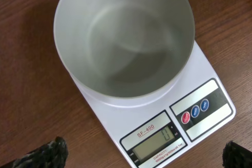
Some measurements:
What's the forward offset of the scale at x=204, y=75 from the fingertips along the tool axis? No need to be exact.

Roughly 12 cm.

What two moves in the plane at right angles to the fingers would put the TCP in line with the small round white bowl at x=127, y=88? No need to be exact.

Approximately 2 cm left and 0 cm up.

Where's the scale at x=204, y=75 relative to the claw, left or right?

right

